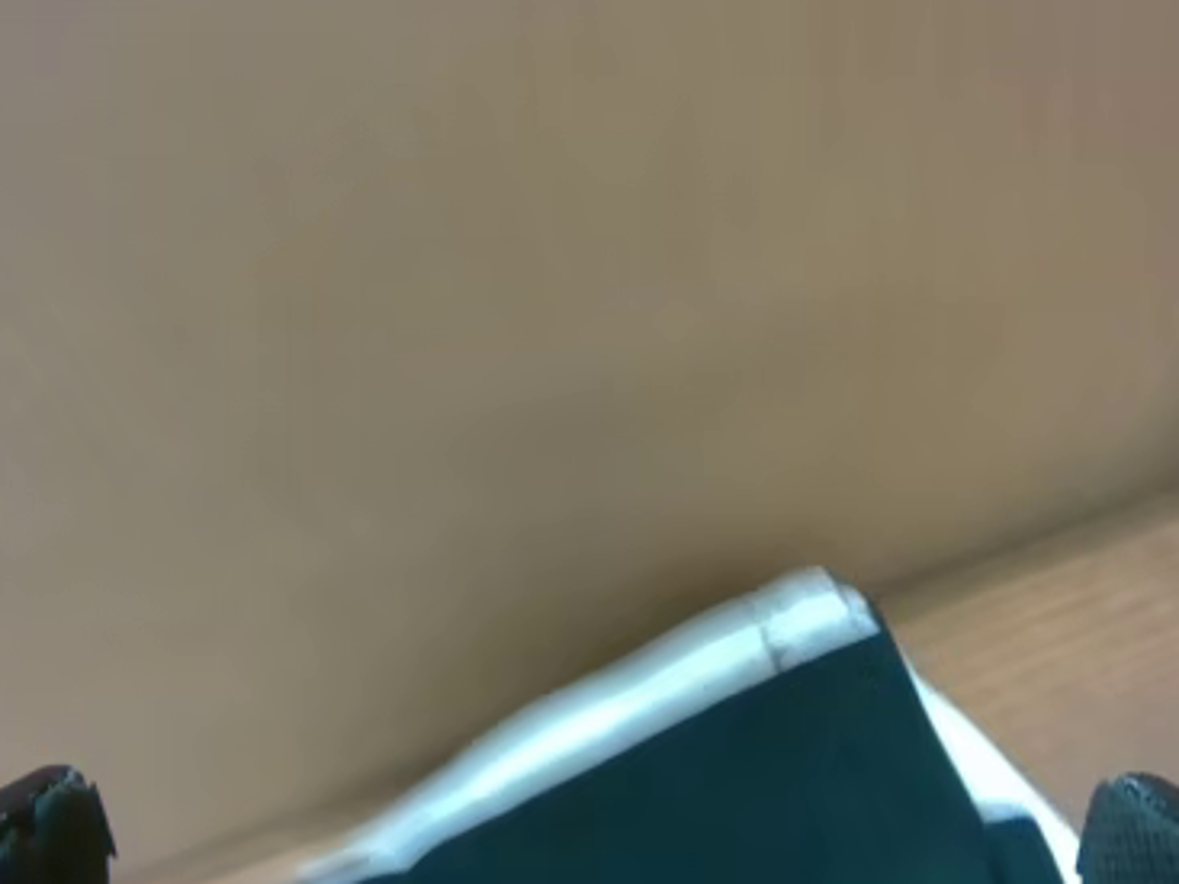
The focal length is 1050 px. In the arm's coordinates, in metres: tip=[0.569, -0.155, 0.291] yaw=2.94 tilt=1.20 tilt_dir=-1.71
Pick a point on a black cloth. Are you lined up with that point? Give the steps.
Black cloth: pixel (762, 879)
Where the gripper would land if lowered vertically: below the image
Gap right in the image ≈ 0.013 m
Gap up in the image ≈ 0.066 m
Image right, in the arm's axes = (cos(yaw), sin(yaw)) = (cos(2.94), sin(2.94)) = (-0.980, 0.200)
Image up, in the arm's axes = (-sin(yaw), cos(yaw)) = (-0.200, -0.980)
Move = gap right × image right + gap up × image up = 0.013 × (-0.980, 0.200) + 0.066 × (-0.200, -0.980) = (-0.026, -0.062) m
New position = tip + move = (0.569, -0.155) + (-0.026, -0.062) = (0.543, -0.217) m
Distance to move = √((-0.026)² + (-0.062)²) = 0.067 m
Lined up (within 0.02 m)? 0.067 ≥ 0.02, so no
